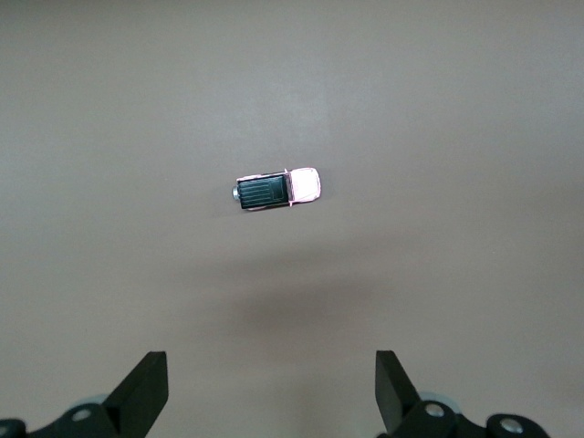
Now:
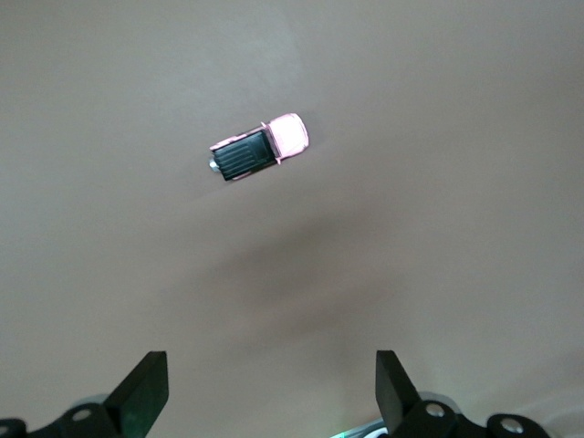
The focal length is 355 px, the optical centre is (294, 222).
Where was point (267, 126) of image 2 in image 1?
[288, 173]
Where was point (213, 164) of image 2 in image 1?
[235, 193]
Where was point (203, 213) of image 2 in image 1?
[215, 232]
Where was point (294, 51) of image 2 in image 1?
[326, 119]
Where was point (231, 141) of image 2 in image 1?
[255, 178]
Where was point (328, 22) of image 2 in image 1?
[359, 103]
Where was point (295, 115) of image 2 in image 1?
[314, 170]
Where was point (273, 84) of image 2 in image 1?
[302, 140]
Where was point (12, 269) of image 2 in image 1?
[41, 238]
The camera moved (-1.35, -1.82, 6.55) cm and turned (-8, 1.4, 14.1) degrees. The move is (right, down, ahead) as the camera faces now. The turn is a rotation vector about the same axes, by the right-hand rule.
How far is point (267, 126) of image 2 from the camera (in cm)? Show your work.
Match in image 1: (288, 173)
Lens distortion: small
With the camera's turn undone = (288, 173) rotated by (8, -1.4, -14.1) degrees = (261, 126)
Shift in x = 261 - 267 = -6 px, too small to triangulate
Depth ≈ 45.8 cm
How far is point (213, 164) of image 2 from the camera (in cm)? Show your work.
Match in image 1: (235, 193)
Lens distortion: small
With the camera's turn undone = (235, 193) rotated by (8, -1.4, -14.1) degrees = (213, 159)
Shift in y = 159 - 164 = -5 px, too small to triangulate
Depth ≈ 46.2 cm
